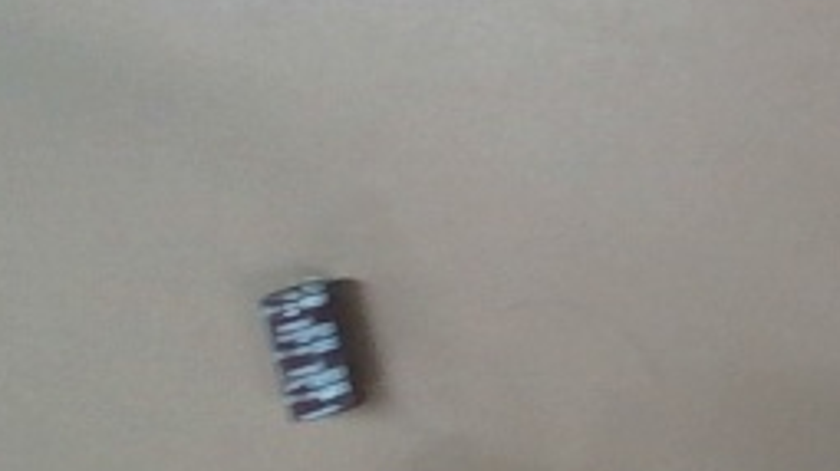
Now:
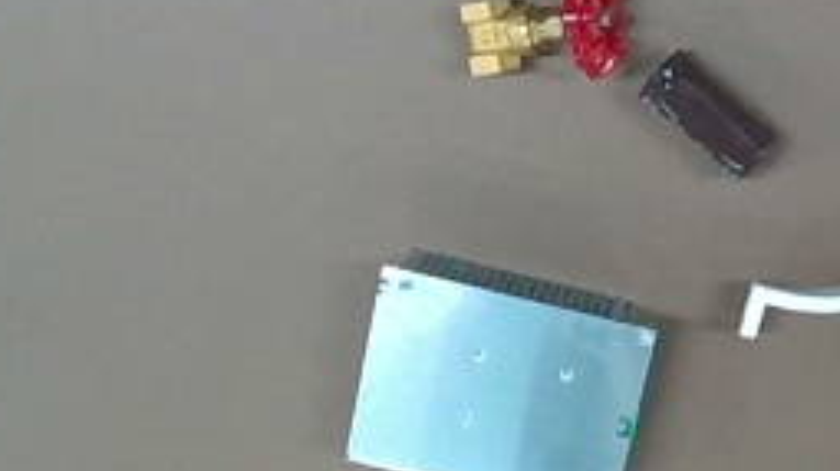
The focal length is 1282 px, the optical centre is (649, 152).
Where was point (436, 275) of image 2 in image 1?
out of view
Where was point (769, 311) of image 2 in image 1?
out of view
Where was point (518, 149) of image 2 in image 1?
out of view
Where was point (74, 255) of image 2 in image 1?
out of view
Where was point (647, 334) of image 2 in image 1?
out of view
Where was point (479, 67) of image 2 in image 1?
out of view
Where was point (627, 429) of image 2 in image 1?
out of view
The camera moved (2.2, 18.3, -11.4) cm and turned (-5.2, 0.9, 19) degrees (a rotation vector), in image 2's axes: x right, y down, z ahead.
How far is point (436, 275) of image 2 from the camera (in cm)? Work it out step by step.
Match in image 1: out of view, so can't triangulate
Estimated depth ~ 60.0 cm
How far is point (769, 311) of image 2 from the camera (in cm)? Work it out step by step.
Match in image 1: out of view, so can't triangulate
Estimated depth ~ 62.2 cm
